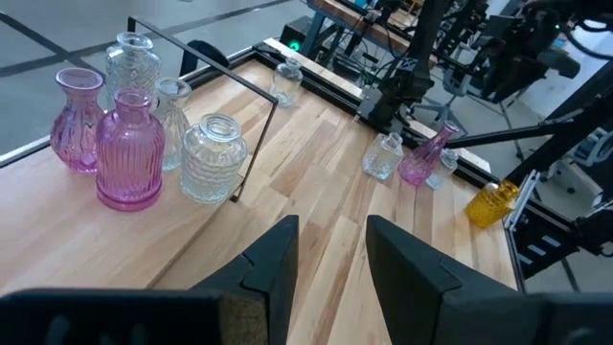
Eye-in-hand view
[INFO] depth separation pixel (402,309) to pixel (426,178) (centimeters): 63.1
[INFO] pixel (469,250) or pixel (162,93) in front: pixel (162,93)
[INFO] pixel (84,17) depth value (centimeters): 219.9
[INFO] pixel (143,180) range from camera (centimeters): 32.4
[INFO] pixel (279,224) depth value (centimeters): 9.6
